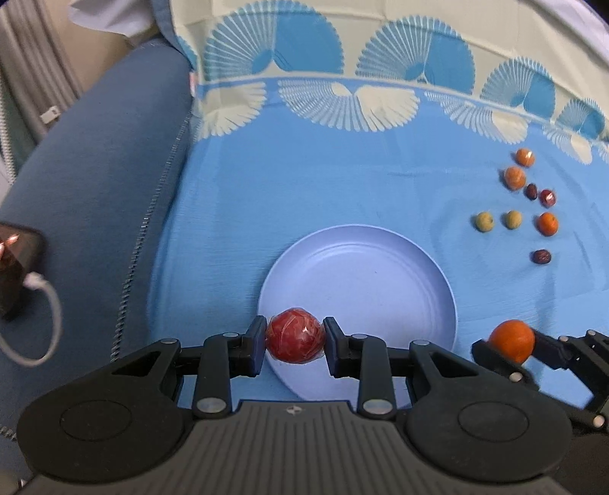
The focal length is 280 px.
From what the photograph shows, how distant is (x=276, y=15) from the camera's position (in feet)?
1.218

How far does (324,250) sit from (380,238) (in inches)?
2.55

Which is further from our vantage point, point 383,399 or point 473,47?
point 473,47

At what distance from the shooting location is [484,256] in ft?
1.004

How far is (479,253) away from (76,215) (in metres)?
0.452

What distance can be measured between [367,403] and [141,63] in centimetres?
54.2

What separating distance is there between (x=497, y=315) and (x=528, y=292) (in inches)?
2.68

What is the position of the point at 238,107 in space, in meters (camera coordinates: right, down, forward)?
(-0.110, -0.278, 0.480)

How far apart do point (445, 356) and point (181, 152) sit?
445 millimetres

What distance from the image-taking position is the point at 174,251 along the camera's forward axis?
322mm

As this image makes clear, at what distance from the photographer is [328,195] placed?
36.6 cm

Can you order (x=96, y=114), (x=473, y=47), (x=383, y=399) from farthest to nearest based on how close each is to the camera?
(x=473, y=47)
(x=96, y=114)
(x=383, y=399)

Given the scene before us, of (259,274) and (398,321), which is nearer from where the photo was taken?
(398,321)

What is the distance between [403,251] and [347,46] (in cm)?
40.9

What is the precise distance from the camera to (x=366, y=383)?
71 millimetres

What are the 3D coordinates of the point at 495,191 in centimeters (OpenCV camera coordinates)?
(31.1, -9.8, 35.7)

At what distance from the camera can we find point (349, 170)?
0.388 m

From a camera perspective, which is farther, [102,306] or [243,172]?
[243,172]

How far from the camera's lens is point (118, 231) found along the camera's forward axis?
0.254 meters

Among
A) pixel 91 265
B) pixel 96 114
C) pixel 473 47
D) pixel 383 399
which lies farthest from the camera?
pixel 473 47

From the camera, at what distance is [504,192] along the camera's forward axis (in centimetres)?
35.5

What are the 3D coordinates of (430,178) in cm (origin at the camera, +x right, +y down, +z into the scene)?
(19.8, -11.2, 37.5)

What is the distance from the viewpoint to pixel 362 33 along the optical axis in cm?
40.0
